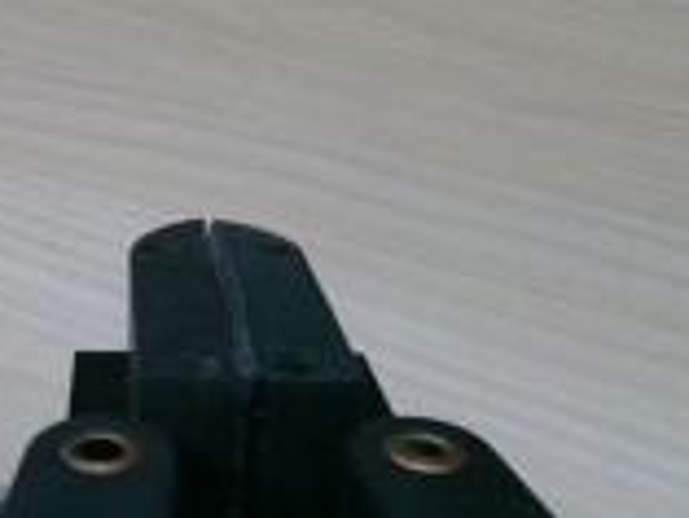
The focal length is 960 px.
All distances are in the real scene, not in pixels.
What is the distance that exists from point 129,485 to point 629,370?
0.717 feet

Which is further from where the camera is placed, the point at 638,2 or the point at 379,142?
the point at 638,2

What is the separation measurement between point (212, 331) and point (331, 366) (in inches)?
0.47

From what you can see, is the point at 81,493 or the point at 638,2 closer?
the point at 81,493

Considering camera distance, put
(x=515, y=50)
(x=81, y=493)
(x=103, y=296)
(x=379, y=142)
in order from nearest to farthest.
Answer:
(x=81, y=493), (x=103, y=296), (x=379, y=142), (x=515, y=50)

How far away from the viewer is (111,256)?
296 millimetres

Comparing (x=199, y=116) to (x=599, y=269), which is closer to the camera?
(x=599, y=269)

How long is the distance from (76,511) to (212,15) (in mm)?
329

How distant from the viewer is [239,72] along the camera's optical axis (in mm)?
348

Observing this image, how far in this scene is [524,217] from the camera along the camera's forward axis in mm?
300

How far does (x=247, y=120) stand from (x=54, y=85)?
0.080 meters

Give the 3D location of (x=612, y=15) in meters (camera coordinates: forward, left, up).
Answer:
(0.357, -0.089, 0.085)

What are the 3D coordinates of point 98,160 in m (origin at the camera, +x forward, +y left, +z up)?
(0.322, 0.085, 0.034)

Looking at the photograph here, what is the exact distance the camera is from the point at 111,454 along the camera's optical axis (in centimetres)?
7.2

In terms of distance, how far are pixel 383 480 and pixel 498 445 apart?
0.618ft

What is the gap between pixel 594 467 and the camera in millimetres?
250

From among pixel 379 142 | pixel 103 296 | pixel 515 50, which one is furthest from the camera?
pixel 515 50

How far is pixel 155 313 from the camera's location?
8.9 centimetres

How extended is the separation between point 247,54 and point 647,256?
0.153 meters

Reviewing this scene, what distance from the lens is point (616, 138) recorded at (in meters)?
0.320

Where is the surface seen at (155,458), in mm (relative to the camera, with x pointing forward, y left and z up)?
(70, 14, -15)

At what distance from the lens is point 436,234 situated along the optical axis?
0.975ft

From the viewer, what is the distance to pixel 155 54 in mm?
357
